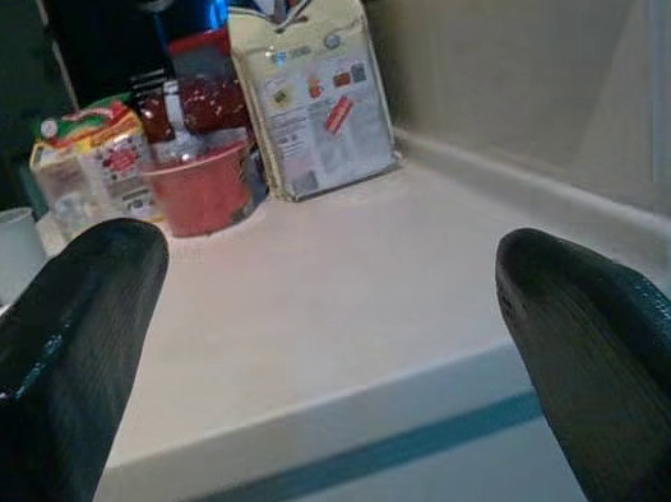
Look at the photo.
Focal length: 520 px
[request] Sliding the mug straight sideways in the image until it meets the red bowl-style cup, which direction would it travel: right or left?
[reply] Right
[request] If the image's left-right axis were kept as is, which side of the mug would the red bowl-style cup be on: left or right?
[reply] Right
